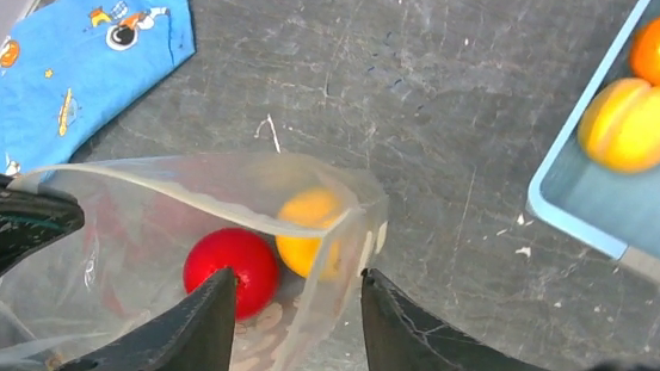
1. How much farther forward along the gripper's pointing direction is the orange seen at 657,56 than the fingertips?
Approx. 8 in
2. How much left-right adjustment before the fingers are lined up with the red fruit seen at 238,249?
2 in to the left
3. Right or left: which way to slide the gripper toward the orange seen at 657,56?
Right
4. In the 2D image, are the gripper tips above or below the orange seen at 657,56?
Below
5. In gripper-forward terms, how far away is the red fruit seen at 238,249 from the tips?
Approx. 5 in
